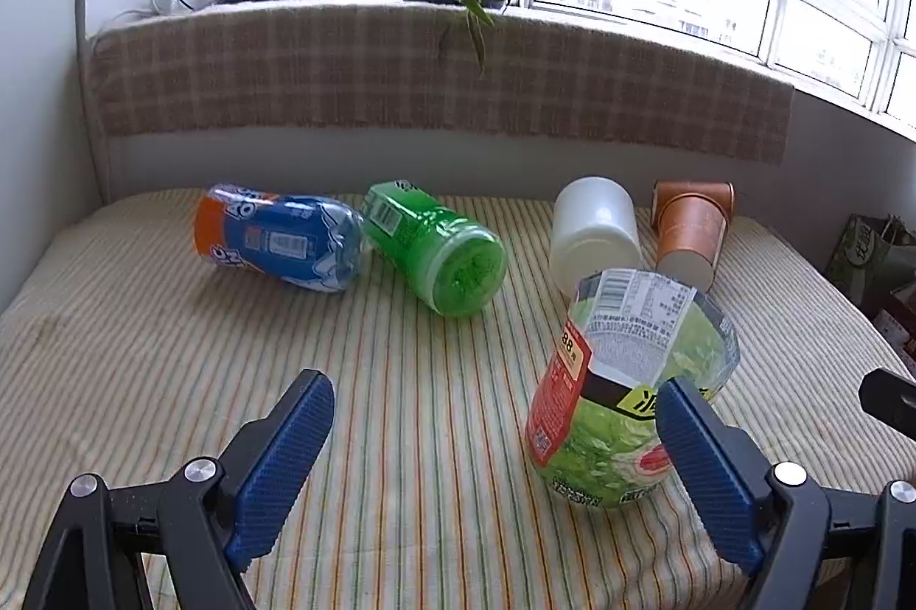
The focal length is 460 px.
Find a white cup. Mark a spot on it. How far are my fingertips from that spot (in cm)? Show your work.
Where the fingertips would meet: at (488, 375), depth ≈ 13.1 cm
White cup: at (592, 234), depth ≈ 31.5 cm
Ahead = object depth − fingertip depth = 31.5 − 13.1 = 18.4 cm
Right of the fingertips ≈ 7.3 cm
Down from the fingertips ≈ -5.1 cm
Straight-line distance = √(ahead² + right² + down²) = √(18.4² + 7.3² + (-5.1)²) = 20.4 cm
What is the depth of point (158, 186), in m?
0.446
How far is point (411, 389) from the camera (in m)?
0.257
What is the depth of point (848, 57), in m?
1.348
